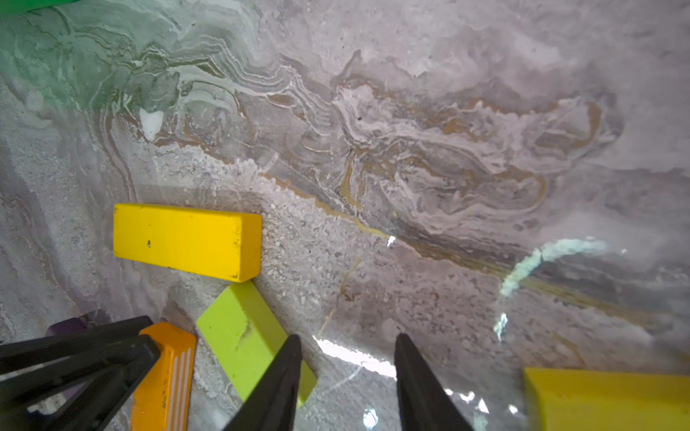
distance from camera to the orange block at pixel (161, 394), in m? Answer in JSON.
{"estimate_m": 0.13}

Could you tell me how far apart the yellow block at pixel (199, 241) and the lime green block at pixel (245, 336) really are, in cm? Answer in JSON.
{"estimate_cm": 5}

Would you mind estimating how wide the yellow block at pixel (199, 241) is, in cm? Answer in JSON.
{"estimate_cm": 3}

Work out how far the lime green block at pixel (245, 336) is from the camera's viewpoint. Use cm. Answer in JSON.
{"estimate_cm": 11}

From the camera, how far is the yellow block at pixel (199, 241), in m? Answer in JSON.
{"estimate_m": 0.12}

